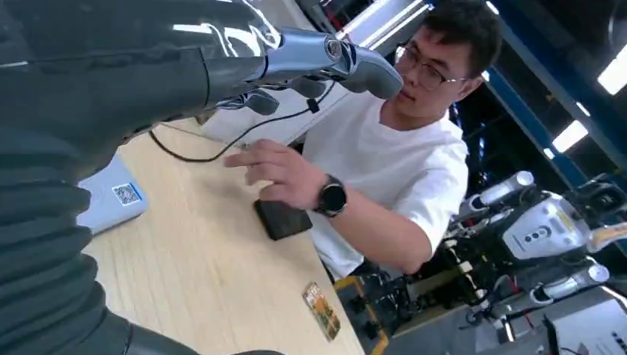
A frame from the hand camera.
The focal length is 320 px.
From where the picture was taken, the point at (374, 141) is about 71 centimeters away.
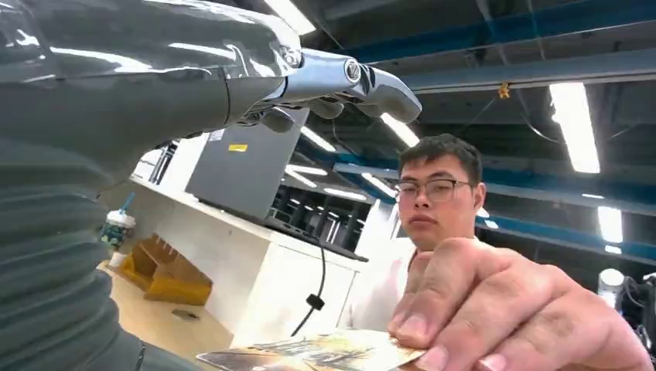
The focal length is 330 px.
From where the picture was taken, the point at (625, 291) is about 139 centimeters away.
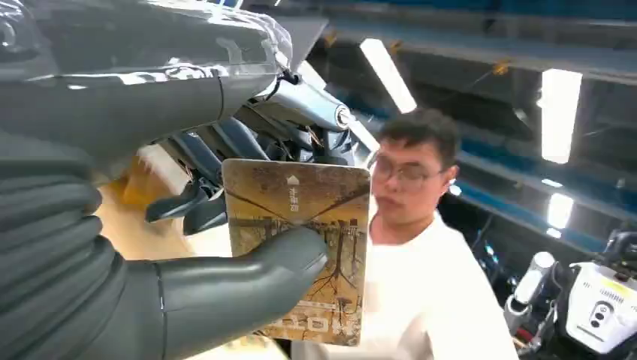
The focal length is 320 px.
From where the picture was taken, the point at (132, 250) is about 65 centimeters away.
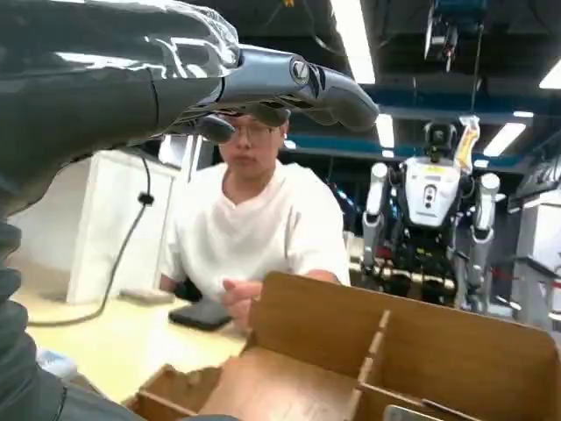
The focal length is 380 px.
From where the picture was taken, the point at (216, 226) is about 87 centimeters away.
